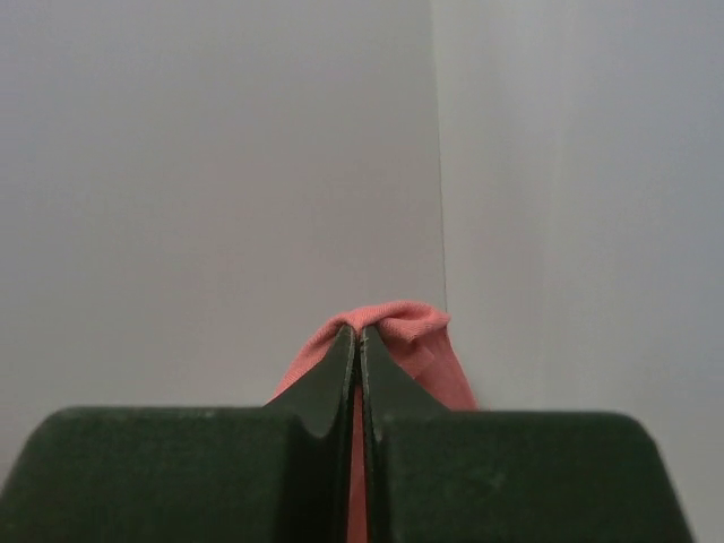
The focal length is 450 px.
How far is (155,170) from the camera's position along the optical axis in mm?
539

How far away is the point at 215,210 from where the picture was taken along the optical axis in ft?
1.903

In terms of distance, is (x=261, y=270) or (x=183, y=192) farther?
(x=261, y=270)

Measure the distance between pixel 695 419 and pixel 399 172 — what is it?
17.20 inches

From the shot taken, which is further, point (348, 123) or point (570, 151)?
point (348, 123)

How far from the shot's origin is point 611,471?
3.1cm

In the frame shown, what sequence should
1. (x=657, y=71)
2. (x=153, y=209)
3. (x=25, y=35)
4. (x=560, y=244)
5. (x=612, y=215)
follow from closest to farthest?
(x=657, y=71) → (x=612, y=215) → (x=560, y=244) → (x=25, y=35) → (x=153, y=209)

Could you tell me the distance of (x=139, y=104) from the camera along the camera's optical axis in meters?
0.503

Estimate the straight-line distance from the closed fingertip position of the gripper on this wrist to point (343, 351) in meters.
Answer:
0.035

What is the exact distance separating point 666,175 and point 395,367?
28.1cm

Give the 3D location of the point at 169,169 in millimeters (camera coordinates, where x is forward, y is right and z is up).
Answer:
(543, -237, 132)

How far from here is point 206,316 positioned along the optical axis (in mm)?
646

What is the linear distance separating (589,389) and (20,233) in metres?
0.663

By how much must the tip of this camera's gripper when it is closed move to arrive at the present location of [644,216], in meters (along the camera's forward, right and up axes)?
(0.164, 0.202, 0.062)

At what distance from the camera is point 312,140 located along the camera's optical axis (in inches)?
22.53

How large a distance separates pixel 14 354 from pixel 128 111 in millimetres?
370

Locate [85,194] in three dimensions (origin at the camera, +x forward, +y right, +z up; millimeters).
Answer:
(531, -334, 99)

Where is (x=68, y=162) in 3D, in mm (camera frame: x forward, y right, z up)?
(511, -342, 133)

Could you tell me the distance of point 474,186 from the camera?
0.540 meters

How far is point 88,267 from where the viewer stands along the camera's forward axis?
570mm

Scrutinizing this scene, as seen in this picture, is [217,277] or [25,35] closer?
[25,35]

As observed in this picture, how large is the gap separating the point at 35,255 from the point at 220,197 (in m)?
0.237

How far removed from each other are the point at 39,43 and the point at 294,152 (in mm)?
286

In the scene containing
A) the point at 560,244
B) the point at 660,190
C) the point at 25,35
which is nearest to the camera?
the point at 660,190

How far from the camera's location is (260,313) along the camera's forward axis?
0.668m

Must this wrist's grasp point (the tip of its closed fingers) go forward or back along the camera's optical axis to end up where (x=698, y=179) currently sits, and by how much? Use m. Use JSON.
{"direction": "forward", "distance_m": 0.120}

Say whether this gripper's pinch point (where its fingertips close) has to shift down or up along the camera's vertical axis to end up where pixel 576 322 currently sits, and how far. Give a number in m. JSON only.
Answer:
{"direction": "down", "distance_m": 0.025}
